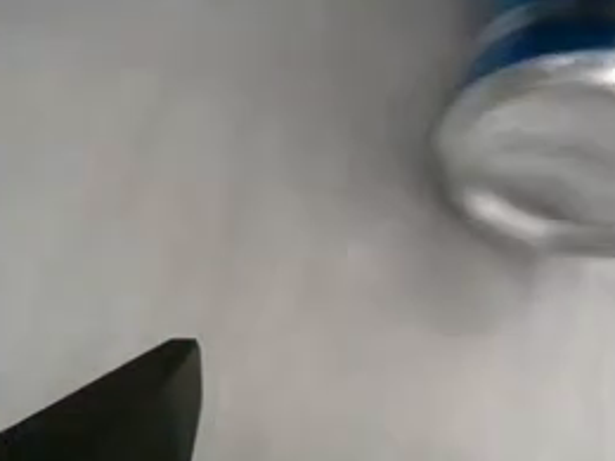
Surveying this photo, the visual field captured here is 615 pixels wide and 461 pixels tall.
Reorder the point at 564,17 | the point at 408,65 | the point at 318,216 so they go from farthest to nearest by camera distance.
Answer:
the point at 408,65 > the point at 318,216 > the point at 564,17

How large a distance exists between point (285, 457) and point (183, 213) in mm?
45

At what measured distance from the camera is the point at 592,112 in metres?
0.12

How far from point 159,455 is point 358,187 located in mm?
80

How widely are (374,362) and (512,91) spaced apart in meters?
0.06

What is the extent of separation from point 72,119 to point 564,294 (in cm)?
10.9

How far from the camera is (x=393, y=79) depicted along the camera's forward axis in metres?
0.17

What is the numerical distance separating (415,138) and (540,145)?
0.04 meters

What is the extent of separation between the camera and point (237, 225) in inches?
5.53

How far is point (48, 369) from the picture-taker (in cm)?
11.7

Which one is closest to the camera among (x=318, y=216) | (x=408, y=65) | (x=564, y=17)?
(x=564, y=17)

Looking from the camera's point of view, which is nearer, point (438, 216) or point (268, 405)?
point (268, 405)

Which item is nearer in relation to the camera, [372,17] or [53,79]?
[53,79]

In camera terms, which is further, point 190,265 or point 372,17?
point 372,17

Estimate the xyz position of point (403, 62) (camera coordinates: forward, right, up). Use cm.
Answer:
(17.7, 2.2, 3.9)

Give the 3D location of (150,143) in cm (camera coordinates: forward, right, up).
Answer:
(13.9, -2.8, 1.6)

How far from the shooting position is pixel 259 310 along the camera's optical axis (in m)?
0.14

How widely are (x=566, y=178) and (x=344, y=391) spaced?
0.06 metres

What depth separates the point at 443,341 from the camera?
0.15 metres

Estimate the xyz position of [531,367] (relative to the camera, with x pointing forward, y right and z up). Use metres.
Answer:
(0.156, 0.047, -0.029)

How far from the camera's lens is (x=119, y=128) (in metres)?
0.14

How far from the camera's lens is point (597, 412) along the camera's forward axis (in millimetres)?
159

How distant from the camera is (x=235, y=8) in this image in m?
0.16
